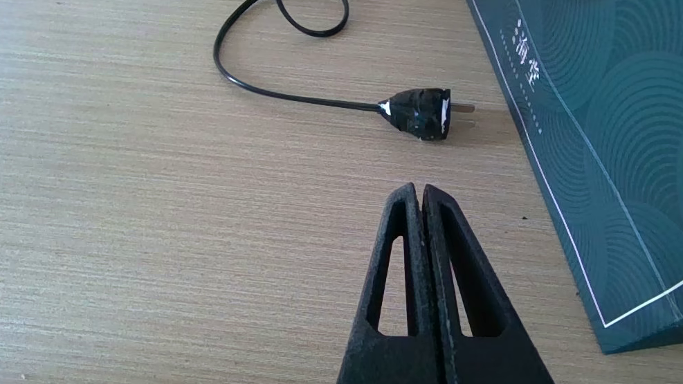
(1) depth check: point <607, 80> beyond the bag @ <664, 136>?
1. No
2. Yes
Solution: 2
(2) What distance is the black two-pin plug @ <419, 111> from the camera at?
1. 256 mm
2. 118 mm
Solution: 1
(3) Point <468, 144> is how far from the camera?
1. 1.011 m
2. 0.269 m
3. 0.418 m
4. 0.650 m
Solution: 2
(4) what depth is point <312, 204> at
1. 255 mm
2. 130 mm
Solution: 1
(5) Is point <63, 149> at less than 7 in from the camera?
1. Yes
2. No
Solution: 2
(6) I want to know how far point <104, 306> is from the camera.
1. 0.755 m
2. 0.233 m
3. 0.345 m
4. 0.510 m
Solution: 2
